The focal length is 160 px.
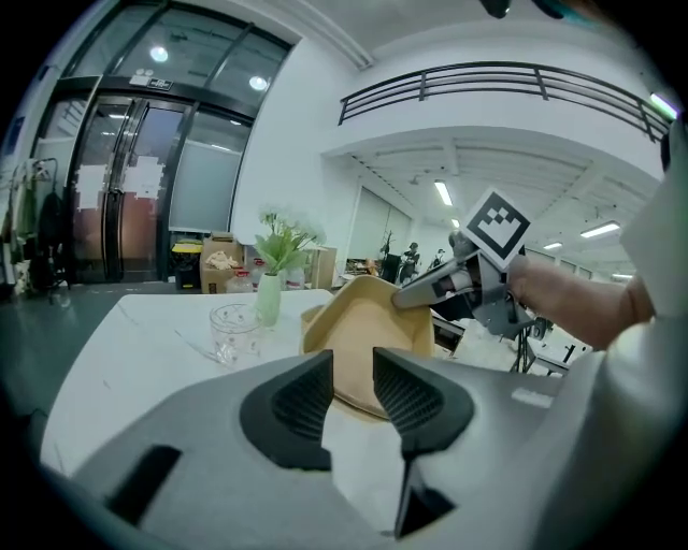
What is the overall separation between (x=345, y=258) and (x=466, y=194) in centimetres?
321.5

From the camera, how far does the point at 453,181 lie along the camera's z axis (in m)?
2.713

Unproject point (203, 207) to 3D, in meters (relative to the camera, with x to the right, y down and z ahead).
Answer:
(-2.105, -0.917, 1.797)

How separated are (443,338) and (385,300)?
6.084 ft

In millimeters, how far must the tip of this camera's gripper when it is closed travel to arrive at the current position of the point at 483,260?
140

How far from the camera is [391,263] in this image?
4980mm

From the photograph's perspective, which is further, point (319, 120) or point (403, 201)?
point (403, 201)

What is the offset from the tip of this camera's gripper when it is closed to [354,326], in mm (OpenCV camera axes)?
(-1, 22, 104)

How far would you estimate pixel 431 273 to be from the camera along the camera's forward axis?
19.7 centimetres

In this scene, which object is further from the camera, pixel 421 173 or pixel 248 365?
pixel 421 173

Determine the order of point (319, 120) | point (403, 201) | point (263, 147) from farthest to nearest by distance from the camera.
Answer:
1. point (403, 201)
2. point (319, 120)
3. point (263, 147)

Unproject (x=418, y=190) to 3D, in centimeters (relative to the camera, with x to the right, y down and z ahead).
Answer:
(183.0, -212.3, 383.7)

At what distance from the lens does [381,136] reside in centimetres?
175.2

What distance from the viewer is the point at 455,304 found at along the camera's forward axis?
0.652 feet

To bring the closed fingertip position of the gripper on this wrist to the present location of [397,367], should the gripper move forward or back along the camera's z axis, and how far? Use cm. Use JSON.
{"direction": "back", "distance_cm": 3.0}

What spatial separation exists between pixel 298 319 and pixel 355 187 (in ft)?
11.740

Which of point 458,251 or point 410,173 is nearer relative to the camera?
point 458,251

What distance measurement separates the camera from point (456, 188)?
2951 mm

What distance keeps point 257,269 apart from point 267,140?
1.937 metres

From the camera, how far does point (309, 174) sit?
252.9 centimetres

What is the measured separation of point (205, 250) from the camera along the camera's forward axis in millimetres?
1490

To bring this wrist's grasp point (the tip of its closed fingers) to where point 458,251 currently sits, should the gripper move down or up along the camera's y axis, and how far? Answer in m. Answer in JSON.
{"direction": "up", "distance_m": 0.076}

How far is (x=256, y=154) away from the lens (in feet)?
6.119

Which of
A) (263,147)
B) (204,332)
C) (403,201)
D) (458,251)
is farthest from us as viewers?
(403,201)

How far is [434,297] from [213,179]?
9.659 ft

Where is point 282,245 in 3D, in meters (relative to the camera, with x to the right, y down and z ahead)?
(-0.137, -0.052, 0.316)

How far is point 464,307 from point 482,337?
12.393 feet
